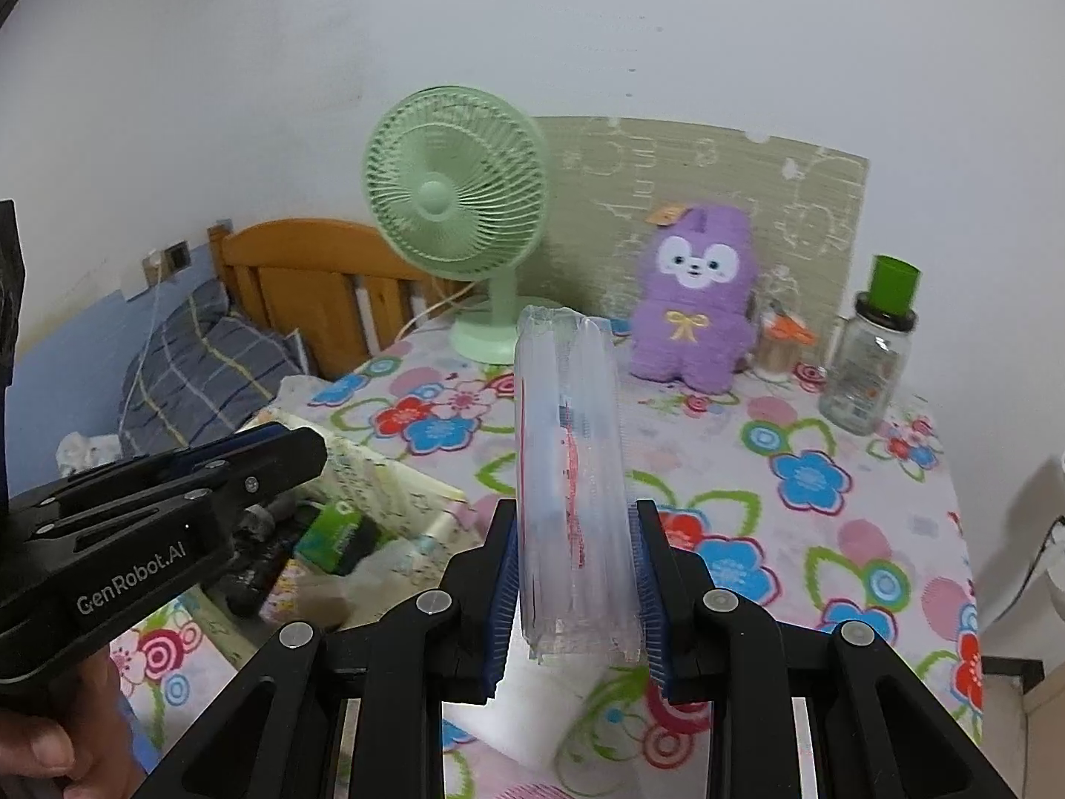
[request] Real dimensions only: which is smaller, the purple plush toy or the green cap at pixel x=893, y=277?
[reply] the green cap
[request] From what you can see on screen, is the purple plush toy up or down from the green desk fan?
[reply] down
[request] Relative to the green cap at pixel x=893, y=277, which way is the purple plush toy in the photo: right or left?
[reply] left
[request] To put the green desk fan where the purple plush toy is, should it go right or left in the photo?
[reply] right
